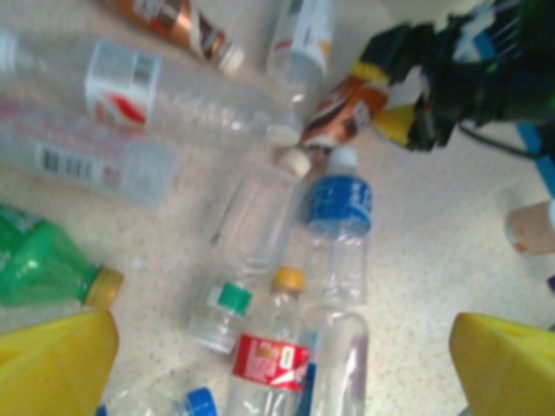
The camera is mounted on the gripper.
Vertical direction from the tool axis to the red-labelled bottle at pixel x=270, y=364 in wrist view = down
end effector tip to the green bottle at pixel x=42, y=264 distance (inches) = 7.8
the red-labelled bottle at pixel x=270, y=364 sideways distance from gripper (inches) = left: 0.3
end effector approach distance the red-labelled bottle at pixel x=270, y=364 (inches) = 4.0
